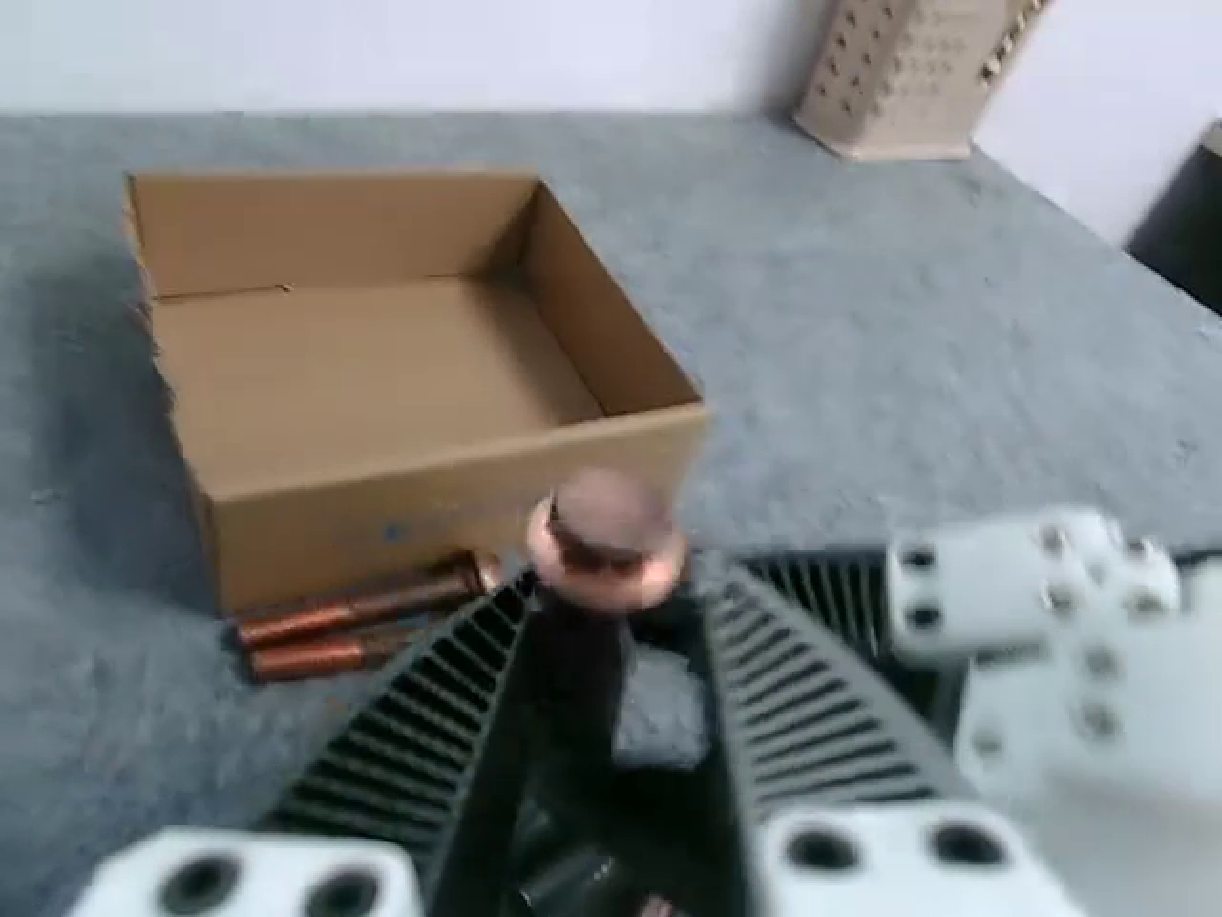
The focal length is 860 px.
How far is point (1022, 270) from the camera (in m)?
0.550
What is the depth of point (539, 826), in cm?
21.0
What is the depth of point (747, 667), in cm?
10.0
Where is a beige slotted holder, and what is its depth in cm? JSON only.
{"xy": [905, 75], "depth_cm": 60.1}
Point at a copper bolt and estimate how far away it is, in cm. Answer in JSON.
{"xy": [468, 577], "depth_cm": 26.0}
